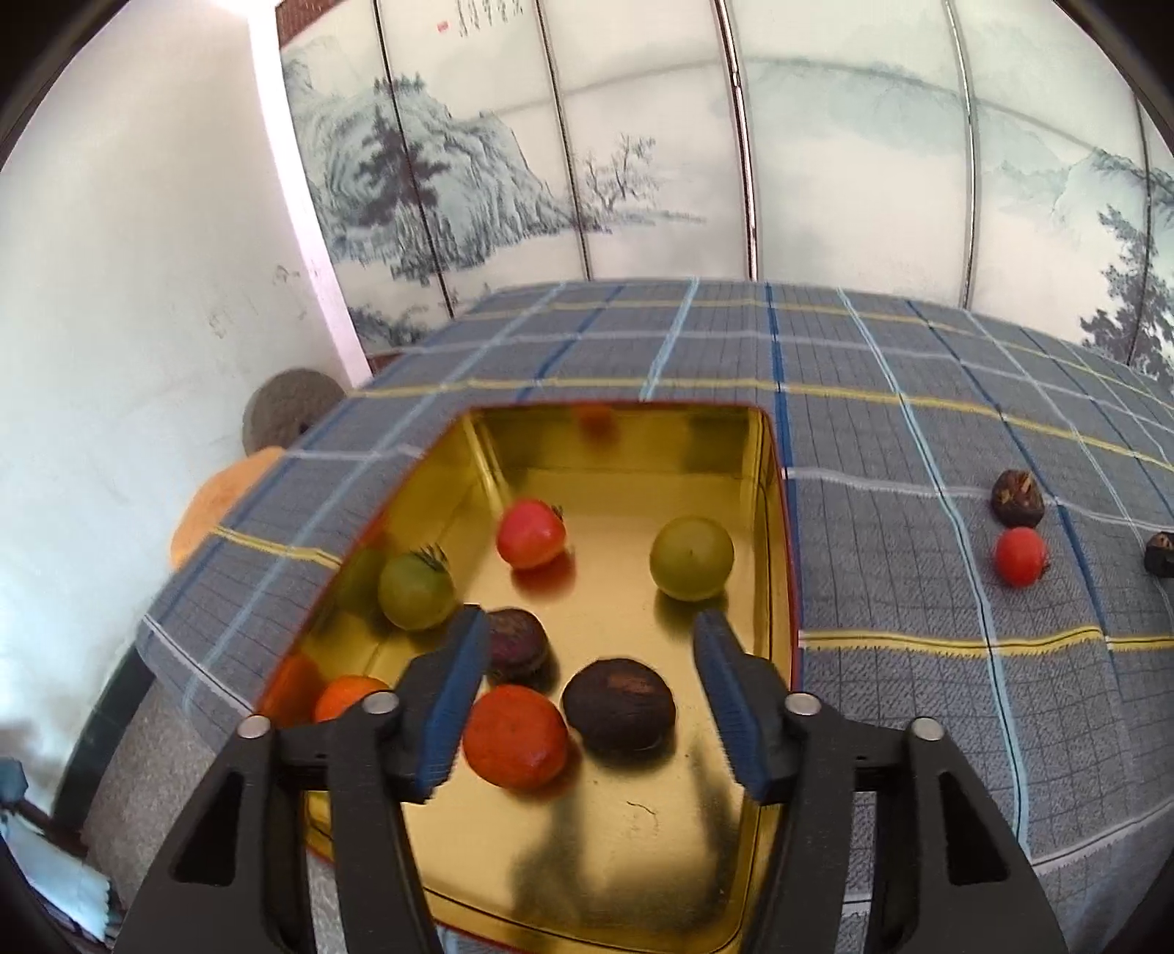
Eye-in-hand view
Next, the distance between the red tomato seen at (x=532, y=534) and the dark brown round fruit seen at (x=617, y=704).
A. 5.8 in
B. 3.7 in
B
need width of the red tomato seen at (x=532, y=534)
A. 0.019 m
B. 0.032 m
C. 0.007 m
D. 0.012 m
B
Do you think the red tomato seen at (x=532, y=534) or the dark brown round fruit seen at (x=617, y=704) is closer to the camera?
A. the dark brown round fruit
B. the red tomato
A
